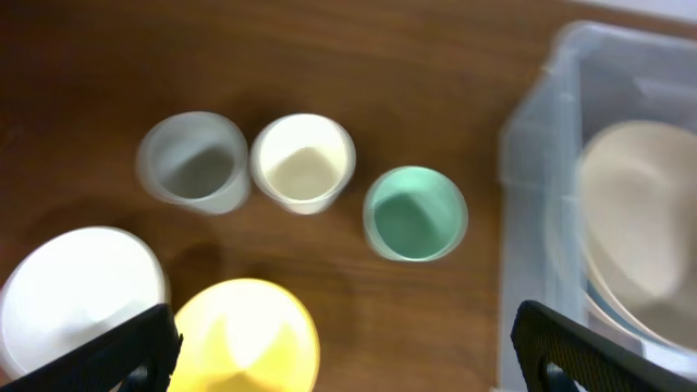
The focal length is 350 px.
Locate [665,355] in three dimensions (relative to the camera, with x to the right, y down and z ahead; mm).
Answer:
(306, 153, 339)

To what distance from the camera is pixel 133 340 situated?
7.6 cm

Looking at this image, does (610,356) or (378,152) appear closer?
(610,356)

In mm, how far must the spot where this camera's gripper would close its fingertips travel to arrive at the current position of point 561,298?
185

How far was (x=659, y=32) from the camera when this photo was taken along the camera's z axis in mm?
470

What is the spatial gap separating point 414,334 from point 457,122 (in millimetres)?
236

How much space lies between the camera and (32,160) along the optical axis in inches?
13.90

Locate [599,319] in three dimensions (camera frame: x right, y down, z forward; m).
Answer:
(0.245, 0.120, 0.344)

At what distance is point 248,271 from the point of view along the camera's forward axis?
337 mm

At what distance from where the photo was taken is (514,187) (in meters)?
0.352

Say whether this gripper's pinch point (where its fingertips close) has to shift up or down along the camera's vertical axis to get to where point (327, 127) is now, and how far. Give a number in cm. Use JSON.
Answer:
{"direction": "up", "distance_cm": 9.3}

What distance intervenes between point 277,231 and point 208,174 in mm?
90

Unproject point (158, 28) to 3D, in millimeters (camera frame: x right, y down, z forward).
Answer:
(-225, -198, 411)

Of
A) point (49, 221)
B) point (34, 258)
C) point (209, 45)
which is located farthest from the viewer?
point (209, 45)

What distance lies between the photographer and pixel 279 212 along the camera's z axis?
0.357 m

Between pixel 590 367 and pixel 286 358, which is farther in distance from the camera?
pixel 286 358

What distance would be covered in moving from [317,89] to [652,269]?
39.7 cm

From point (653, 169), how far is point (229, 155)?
0.424 meters

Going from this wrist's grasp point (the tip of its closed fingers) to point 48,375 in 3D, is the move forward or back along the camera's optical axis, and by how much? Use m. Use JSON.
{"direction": "back", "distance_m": 0.036}

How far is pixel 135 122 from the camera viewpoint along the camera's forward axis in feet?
1.227

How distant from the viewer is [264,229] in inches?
13.81

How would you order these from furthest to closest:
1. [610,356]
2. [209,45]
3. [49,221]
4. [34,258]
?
[209,45] → [49,221] → [34,258] → [610,356]

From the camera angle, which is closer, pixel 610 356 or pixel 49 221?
pixel 610 356

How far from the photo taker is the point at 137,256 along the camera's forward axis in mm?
299

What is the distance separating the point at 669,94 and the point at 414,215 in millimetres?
260

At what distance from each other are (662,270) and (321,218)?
0.347 metres

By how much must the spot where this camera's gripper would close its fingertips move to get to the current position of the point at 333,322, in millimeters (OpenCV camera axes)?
(-14, 84, 235)
